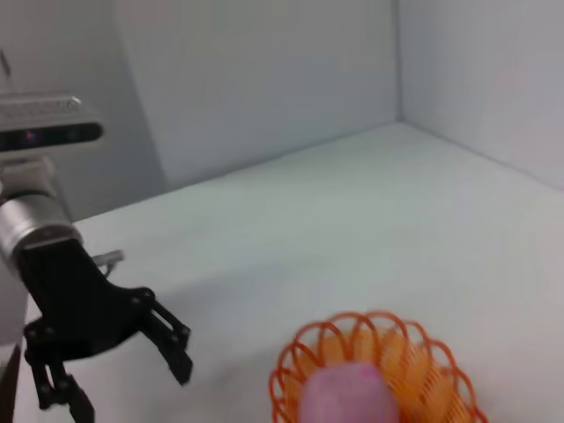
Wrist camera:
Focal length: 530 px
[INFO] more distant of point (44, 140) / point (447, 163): point (447, 163)
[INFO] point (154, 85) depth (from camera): 73 centimetres
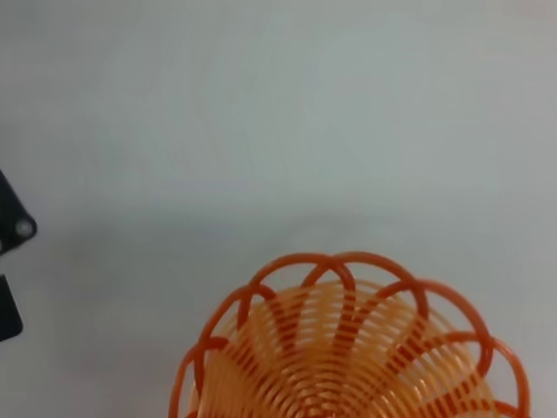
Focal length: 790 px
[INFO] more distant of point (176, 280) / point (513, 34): point (513, 34)
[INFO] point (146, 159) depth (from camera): 32 centimetres
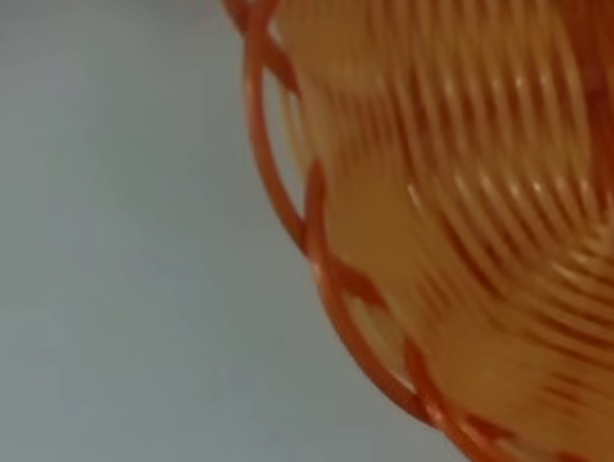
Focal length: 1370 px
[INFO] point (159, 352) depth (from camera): 22 centimetres
